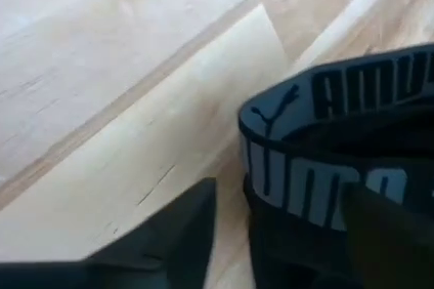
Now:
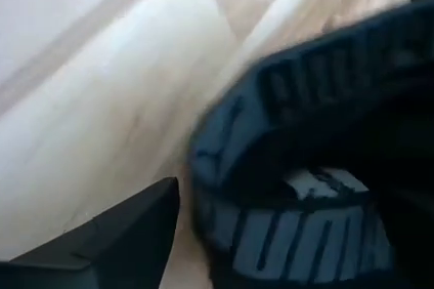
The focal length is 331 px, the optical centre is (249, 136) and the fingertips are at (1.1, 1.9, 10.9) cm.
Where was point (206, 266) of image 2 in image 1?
[247, 219]
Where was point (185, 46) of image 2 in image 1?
[251, 65]
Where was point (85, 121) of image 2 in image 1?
[181, 109]
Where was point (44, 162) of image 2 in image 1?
[155, 133]
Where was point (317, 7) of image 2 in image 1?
[359, 39]
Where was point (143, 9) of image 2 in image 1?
[225, 39]
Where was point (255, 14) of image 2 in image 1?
[304, 44]
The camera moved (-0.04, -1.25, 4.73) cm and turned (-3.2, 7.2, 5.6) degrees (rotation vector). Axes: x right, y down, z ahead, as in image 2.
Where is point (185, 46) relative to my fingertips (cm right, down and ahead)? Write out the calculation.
Same point in image 1: (251, 65)
Lens distortion: small
Without the rotation = (251, 65) rotated by (3.2, -7.2, -5.6) degrees = (201, 47)
Disparity in x = 201 - 185 = 16 px
Pixels from centre = 201 - 249 = -48 px
Depth = (focal length * move right - pixels from centre * move ahead) / disparity = (331 * (-0.04) - (-48) * 4.73) / 16 = (-13.24 - (-227.04)) / 16 = 213.8 / 16 = 13.4 cm
Right of the camera = (x - centre x) * depth / focal length = (185 - 249) * 13.4 / 331 = -2.6 cm
Down from the camera = (y - centre y) * depth / focal length = (46 - 136) * 13.4 / 331 = -3.6 cm
From the fingertips = (right, down, depth) - fingertips = (-2.6, -3.6, 13.4) - (1.1, 1.9, 10.9) = (-3.7, -5.5, 2.5) cm
If I closed now, would that point be between the fingertips? no
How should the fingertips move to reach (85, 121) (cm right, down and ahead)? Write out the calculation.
Same point in image 1: (181, 109)
Lens distortion: small
Without the rotation = (181, 109) rotated by (3.2, -7.2, -5.6) degrees = (132, 98)
Disparity in x = 132 - 85 = 47 px
Pixels from centre = 132 - 249 = -117 px
Depth = (focal length * move right - pixels from centre * move ahead) / disparity = (331 * (-0.04) - (-117) * 4.73) / 47 = (-13.24 - (-553.41)) / 47 = 540.17 / 47 = 11.5 cm
Right of the camera = (x - centre x) * depth / focal length = (85 - 249) * 11.5 / 331 = -5.7 cm
Down from the camera = (y - centre y) * depth / focal length = (121 - 136) * 11.5 / 331 = -0.5 cm
From the fingertips = (right, down, depth) - fingertips = (-5.7, -0.5, 11.5) - (1.1, 1.9, 10.9) = (-6.8, -2.4, 0.6) cm
If I closed now, would that point be between the fingertips? no
